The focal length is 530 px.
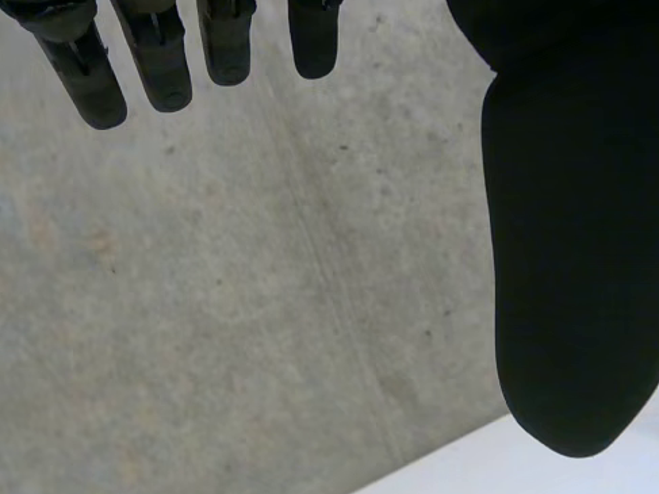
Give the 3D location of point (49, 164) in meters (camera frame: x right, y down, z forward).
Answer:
(-0.324, -0.095, 0.619)

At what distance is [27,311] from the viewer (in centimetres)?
60.2

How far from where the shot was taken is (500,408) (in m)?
0.74

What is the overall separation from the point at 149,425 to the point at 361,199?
15.23 inches

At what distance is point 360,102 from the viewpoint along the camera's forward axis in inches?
28.23

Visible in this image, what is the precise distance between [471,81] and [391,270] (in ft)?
0.96

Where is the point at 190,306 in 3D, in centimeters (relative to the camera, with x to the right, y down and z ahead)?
(-16.9, 7.3, 64.5)

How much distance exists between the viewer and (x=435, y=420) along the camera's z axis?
2.335ft

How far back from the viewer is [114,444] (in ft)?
2.01

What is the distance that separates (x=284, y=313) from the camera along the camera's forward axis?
673 millimetres

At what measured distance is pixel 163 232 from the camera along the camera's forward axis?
0.64 m

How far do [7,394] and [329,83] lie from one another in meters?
0.54

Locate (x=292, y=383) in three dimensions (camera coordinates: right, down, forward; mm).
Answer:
(-46, 174, 669)

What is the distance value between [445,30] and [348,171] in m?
0.25

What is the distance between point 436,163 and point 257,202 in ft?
0.83

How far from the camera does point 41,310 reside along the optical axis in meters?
0.60

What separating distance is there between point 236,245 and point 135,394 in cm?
21.4

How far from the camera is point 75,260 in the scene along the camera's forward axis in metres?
0.62
